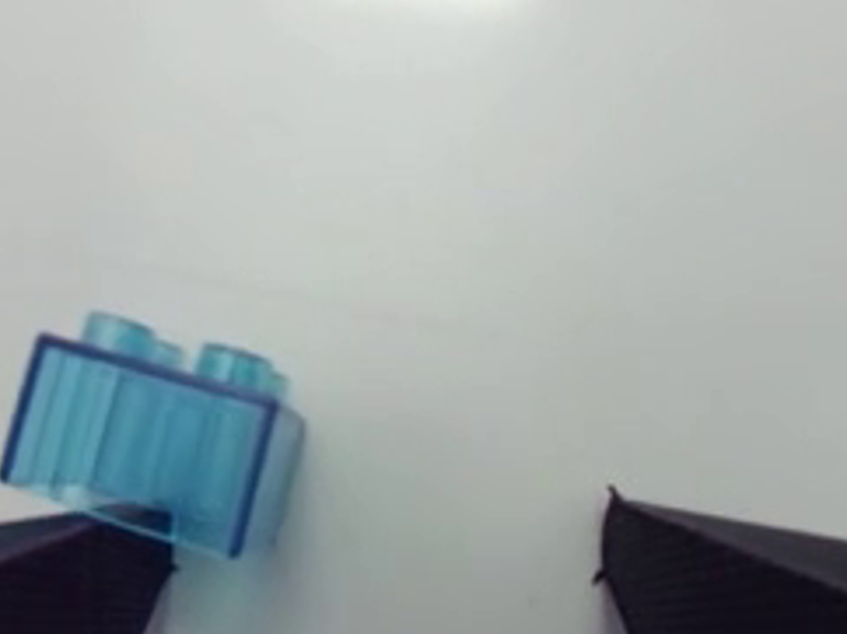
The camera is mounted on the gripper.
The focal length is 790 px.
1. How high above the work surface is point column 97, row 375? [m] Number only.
0.028
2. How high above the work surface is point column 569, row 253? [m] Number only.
0.000
